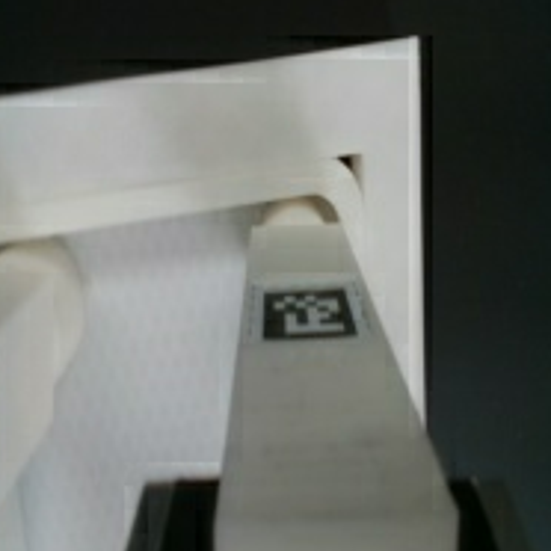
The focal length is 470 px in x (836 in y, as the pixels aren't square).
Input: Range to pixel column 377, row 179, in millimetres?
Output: about 162 millimetres
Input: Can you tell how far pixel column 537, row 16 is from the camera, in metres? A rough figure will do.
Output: about 0.18 metres
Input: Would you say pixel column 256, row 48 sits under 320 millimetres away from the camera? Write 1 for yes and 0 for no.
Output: 1
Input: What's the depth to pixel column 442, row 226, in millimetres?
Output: about 193 millimetres
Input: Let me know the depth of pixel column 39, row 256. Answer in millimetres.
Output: about 170 millimetres
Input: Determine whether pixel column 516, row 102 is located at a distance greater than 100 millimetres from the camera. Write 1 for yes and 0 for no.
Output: 1
